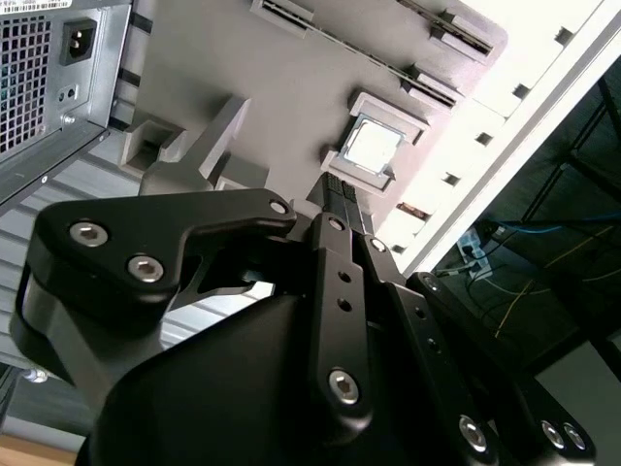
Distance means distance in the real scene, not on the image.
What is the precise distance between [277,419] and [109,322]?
3.6cm

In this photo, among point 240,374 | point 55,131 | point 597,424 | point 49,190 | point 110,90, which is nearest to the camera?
point 240,374

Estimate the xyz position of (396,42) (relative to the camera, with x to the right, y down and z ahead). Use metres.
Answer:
(0.058, -0.126, 0.255)

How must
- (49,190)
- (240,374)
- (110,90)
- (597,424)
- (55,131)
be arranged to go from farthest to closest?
(597,424) > (49,190) > (110,90) > (55,131) > (240,374)

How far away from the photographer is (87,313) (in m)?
0.07

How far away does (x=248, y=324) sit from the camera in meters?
0.08

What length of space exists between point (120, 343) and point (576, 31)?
0.32 metres

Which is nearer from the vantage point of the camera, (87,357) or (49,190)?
(87,357)

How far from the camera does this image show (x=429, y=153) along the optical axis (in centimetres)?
29.7

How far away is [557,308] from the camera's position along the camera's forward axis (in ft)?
4.88

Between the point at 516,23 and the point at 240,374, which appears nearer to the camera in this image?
the point at 240,374

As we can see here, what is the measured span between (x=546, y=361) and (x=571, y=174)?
90.7 cm

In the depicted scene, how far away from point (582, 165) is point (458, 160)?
1088 mm

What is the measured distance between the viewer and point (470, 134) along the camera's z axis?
29.5cm

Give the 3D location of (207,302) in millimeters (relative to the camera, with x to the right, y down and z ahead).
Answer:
(-108, 75, 405)

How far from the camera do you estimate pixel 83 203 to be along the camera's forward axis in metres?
0.08

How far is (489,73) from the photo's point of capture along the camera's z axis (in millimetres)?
270

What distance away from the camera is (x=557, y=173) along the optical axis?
116.6 cm

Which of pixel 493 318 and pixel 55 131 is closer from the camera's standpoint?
pixel 55 131

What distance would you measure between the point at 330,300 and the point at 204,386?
0.111 ft

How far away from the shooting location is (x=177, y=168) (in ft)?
0.56

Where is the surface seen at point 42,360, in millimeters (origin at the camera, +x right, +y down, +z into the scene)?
(-58, 28, 83)

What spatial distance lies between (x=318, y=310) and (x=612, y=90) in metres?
1.35
